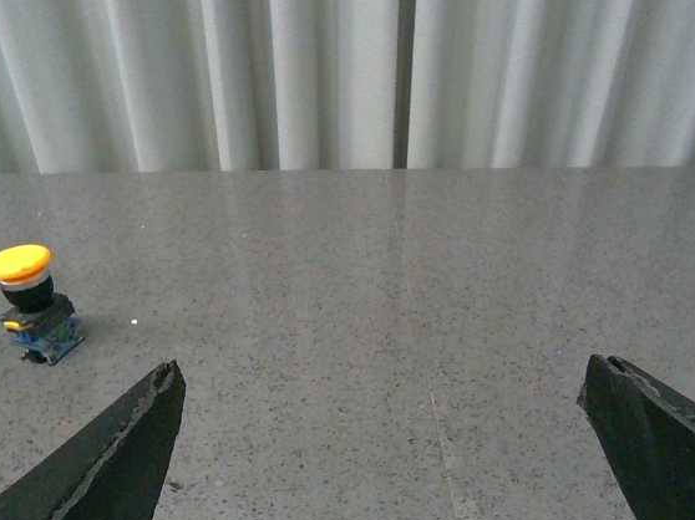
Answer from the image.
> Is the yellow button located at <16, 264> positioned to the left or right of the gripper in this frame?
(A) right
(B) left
(B) left
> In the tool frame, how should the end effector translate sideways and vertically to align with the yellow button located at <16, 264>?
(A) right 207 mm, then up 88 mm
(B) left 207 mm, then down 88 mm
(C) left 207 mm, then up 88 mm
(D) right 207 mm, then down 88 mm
(B) left 207 mm, then down 88 mm
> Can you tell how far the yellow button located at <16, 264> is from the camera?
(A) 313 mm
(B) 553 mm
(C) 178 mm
(A) 313 mm
